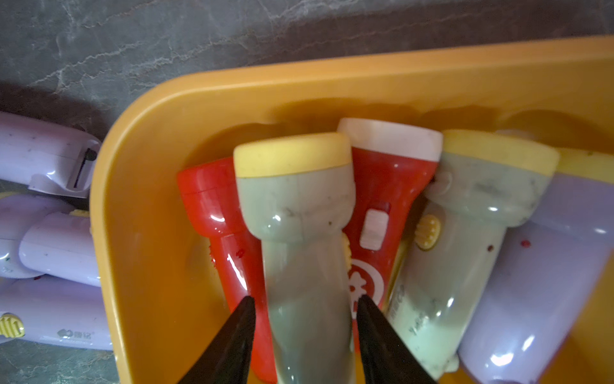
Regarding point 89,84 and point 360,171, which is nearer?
point 360,171

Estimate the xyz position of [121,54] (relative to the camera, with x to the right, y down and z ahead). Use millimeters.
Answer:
(-116, -80, 137)

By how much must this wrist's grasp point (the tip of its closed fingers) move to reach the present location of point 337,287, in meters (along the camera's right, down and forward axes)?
(0.012, -0.016, -0.015)

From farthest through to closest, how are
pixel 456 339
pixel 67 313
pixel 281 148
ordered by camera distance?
pixel 67 313 → pixel 456 339 → pixel 281 148

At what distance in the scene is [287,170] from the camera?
0.236 ft

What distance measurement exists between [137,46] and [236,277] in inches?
5.79

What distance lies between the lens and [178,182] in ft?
0.33

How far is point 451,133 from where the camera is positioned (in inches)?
3.60

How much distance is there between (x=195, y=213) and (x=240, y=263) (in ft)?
0.10

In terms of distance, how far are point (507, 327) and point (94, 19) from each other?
274 mm

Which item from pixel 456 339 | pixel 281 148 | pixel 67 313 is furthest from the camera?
pixel 67 313

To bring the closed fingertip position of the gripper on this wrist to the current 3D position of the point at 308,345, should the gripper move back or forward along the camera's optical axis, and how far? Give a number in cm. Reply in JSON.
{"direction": "back", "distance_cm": 1.7}

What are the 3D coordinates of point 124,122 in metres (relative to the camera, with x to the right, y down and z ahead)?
(-0.063, -0.022, 0.076)

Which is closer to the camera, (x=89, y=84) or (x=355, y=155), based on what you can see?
(x=355, y=155)

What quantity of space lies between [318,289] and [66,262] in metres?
0.14

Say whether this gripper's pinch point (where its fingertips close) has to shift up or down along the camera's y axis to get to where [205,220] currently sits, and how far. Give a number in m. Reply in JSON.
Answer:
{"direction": "up", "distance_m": 0.037}

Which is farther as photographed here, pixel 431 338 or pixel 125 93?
pixel 125 93

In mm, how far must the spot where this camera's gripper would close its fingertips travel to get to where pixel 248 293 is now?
27

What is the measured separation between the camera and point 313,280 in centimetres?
7.8

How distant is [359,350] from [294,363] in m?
0.03

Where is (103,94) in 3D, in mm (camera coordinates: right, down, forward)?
(-132, -57, 142)

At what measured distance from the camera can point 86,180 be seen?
133mm

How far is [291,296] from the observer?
0.08 m

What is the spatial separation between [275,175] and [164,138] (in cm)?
5.4

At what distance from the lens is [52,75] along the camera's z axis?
142 mm

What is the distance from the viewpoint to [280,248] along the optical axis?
3.08 inches

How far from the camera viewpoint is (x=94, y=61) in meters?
0.14
